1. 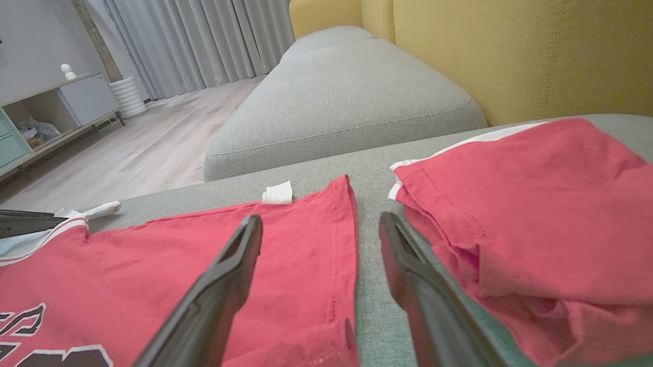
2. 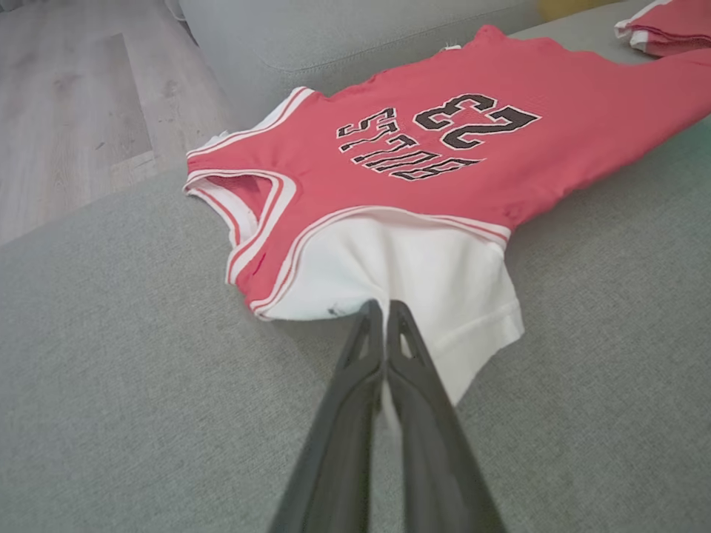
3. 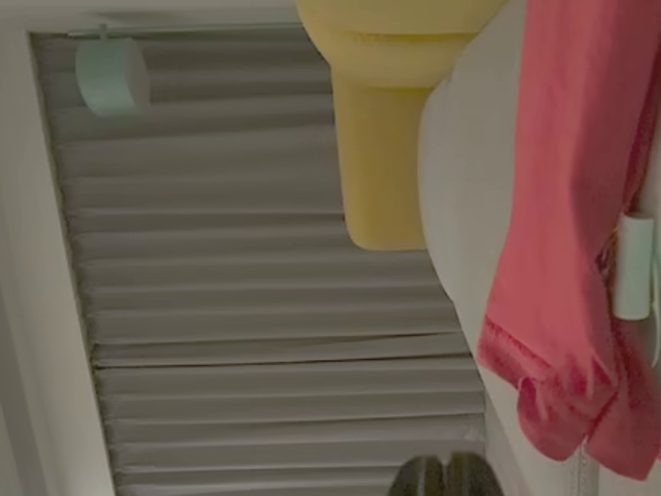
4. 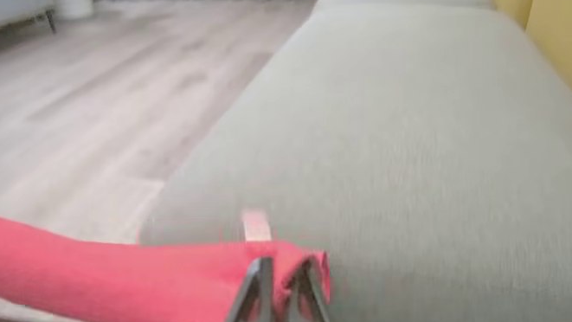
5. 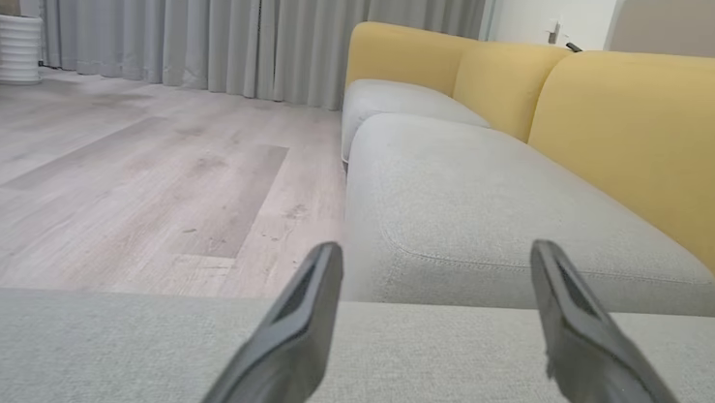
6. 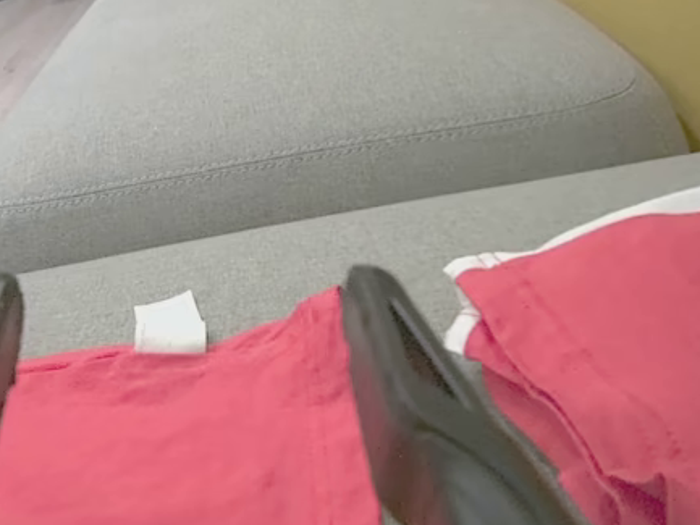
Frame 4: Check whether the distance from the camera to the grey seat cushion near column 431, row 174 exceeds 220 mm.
yes

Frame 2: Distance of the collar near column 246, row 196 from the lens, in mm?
about 315 mm

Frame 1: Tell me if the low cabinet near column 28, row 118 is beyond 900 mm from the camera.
yes

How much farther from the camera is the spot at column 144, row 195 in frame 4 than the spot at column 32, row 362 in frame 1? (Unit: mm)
948 mm

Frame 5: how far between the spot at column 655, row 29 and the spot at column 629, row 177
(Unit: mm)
about 771 mm

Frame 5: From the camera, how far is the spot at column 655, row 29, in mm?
about 1441 mm

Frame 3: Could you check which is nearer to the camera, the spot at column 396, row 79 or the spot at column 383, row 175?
the spot at column 396, row 79

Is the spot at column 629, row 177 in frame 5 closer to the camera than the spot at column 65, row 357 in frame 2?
no

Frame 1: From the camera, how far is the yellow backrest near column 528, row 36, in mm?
about 439 mm

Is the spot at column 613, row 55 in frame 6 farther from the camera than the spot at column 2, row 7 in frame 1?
no

